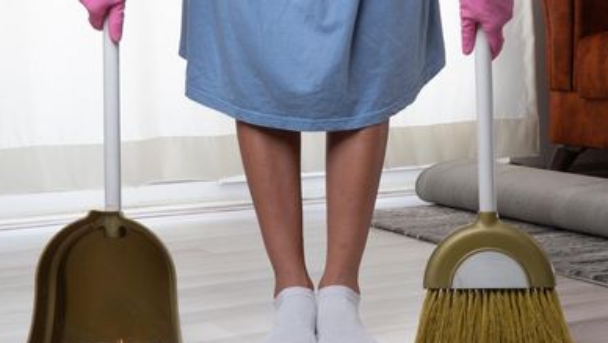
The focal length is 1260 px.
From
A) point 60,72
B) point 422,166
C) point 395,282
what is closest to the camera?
point 395,282

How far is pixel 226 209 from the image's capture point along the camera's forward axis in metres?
3.22

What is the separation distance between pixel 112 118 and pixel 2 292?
73 cm

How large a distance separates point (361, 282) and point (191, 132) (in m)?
1.09

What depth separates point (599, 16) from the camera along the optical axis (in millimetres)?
3421

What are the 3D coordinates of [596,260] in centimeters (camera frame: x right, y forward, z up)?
(55, 239, -17)

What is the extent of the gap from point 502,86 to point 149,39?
1.15 m

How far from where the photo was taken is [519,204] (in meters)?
2.86

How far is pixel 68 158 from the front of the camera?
3.07 metres

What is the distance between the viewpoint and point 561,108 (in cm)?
349

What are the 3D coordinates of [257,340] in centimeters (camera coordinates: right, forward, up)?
(-7, 183, -25)

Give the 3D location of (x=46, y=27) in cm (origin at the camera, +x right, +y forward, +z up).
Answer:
(-62, 303, 35)

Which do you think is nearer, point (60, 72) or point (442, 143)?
point (60, 72)

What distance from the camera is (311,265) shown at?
2467 mm

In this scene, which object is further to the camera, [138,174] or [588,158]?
[588,158]

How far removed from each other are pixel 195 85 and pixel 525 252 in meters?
0.50

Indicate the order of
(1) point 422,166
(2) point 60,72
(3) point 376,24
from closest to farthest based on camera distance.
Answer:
(3) point 376,24
(2) point 60,72
(1) point 422,166

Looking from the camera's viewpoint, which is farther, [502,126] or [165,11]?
[502,126]

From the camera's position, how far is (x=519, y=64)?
3.76 metres

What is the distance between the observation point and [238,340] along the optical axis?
6.01 feet

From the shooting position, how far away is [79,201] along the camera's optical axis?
313 cm

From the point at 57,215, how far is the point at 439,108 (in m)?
1.17

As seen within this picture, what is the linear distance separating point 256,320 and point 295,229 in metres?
0.28
